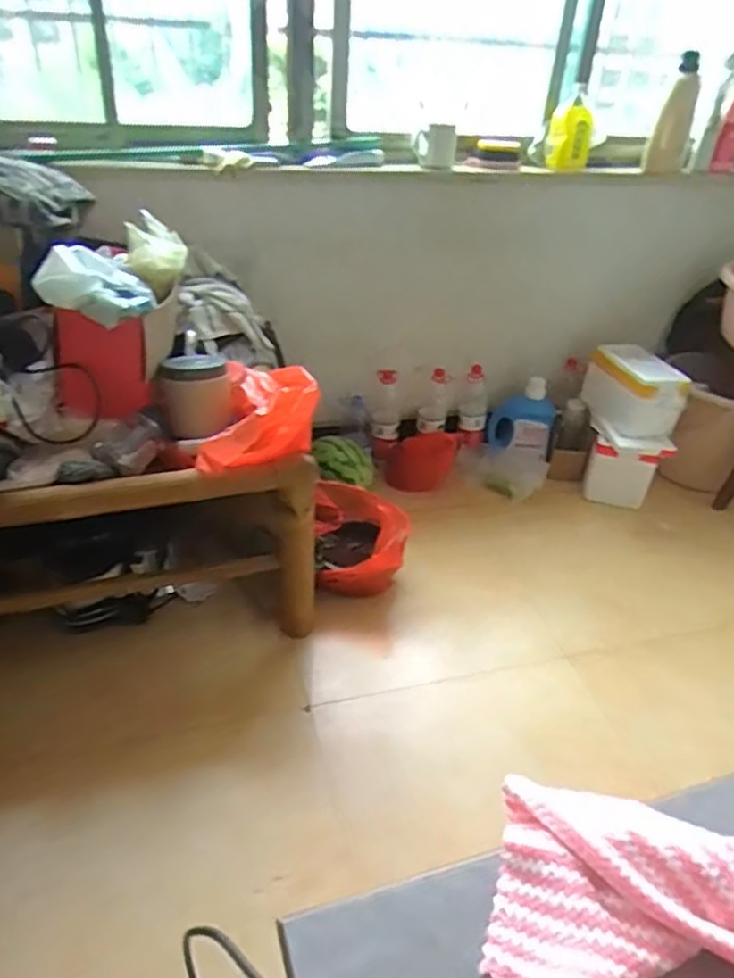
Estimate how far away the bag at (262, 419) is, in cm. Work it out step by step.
Opposite edges: (199, 447), (311, 446)
Real size ≈ 21.0 cm
Size in pixels = √((311 − 199)² + (447 − 446)²) = 112 px
Focal length ≈ 680 px
Depth = focal length × real size / size in pixels = 680 × 21.0 / 112 = 127.5 cm
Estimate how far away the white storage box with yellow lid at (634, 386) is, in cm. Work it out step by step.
Opposite edges: (586, 366), (681, 414)
Real size ≈ 28.4 cm
Size in pixels = √((681 − 586)² + (414 − 366)²) = 106 px
Depth = focal length × real size / size in pixels = 680 × 28.4 / 106 = 182.2 cm
